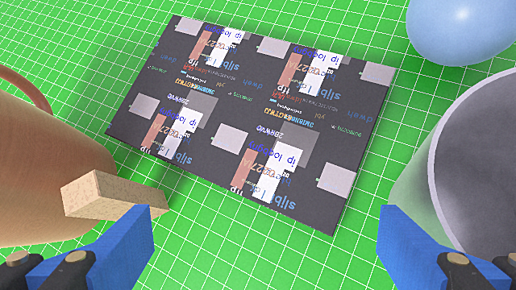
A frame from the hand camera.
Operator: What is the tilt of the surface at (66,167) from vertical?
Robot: 4 degrees
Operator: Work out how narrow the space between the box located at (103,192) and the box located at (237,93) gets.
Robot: 21 millimeters
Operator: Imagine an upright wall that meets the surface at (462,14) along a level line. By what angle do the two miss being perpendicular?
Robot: 49 degrees
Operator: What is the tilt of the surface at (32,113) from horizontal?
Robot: 87 degrees
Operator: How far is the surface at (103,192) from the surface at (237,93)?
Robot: 109 millimeters
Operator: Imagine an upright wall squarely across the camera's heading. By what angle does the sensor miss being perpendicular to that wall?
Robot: 22 degrees
